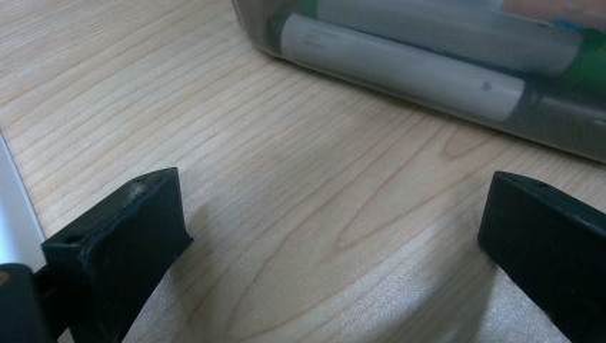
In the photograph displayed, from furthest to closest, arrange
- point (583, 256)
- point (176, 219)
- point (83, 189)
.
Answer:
point (83, 189)
point (176, 219)
point (583, 256)

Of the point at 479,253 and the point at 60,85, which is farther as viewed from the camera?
the point at 60,85

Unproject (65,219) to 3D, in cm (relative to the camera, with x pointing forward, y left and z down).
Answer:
(9.9, 7.7, 1.5)

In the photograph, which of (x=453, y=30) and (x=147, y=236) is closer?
(x=147, y=236)

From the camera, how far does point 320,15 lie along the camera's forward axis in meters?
0.105

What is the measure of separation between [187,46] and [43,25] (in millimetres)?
67

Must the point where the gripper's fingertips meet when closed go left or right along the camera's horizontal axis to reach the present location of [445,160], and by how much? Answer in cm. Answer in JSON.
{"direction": "right", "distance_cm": 4.0}

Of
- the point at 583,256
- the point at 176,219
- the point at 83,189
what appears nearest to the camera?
the point at 583,256

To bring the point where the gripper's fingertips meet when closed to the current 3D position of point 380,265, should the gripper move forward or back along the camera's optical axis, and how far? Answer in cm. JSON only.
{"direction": "back", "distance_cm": 1.9}

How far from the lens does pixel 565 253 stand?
0.209 ft

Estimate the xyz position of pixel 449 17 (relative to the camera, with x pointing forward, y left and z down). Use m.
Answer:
(0.090, -0.043, -0.045)

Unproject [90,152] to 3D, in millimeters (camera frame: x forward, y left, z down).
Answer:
(110, 76, -7)

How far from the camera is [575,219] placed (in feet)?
0.202

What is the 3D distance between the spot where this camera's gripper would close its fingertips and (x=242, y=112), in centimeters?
4.4

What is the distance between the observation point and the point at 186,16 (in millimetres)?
139

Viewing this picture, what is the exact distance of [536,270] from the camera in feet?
0.231

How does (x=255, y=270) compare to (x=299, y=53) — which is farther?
(x=299, y=53)

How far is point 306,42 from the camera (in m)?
0.110

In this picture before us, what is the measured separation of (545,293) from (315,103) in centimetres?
8.8

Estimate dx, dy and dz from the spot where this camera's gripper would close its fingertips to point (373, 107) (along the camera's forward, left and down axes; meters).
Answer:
(0.005, -0.017, -0.032)

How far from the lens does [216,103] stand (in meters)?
0.119

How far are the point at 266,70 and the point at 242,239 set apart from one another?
6.9cm

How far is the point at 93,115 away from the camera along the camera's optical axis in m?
0.116

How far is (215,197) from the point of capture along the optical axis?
4.05 inches

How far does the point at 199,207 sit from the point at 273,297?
3.7cm

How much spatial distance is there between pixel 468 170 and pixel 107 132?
13.0 cm

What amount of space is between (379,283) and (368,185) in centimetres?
3.2
